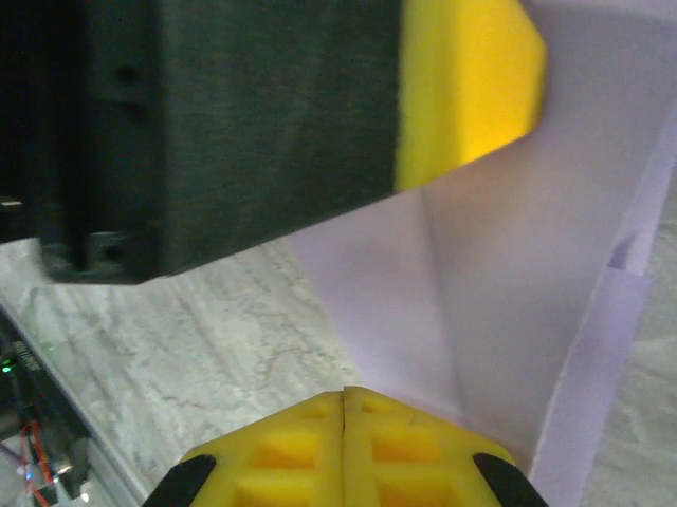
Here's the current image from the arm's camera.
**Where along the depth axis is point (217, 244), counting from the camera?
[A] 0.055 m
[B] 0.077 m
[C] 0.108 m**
A

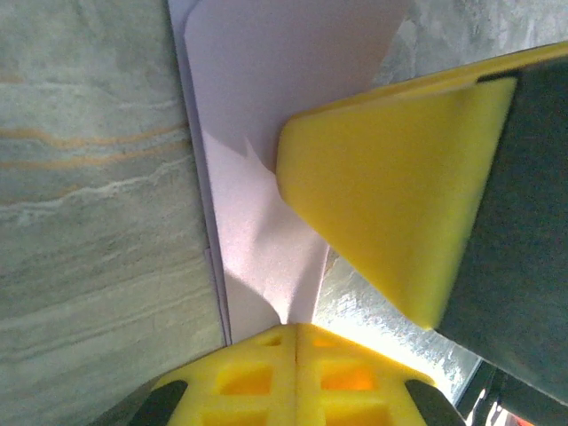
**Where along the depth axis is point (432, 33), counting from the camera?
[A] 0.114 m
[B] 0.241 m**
A

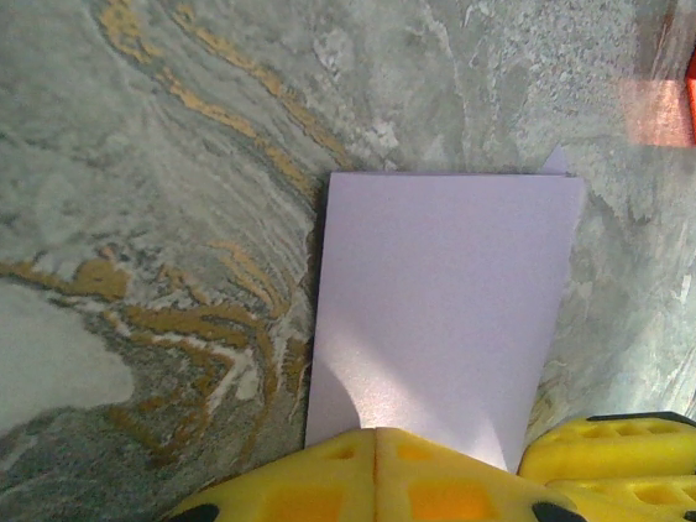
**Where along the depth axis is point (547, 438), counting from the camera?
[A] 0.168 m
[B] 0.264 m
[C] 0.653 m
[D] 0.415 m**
A

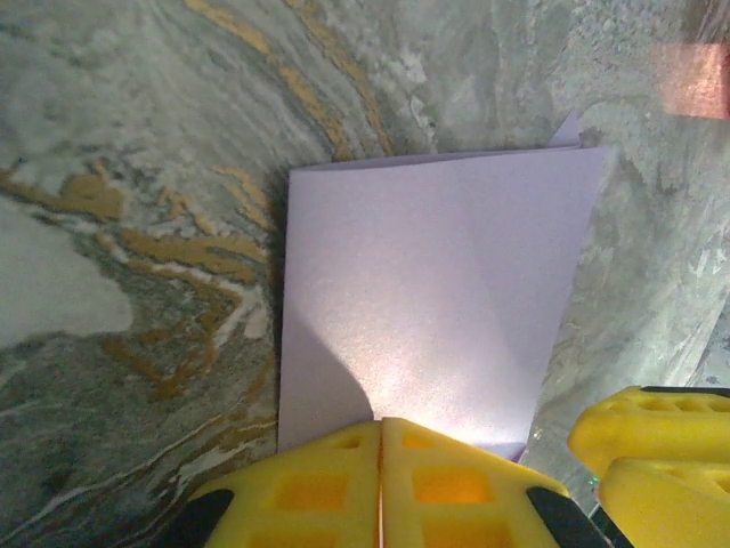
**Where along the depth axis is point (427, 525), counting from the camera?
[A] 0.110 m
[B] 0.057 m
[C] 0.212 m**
B

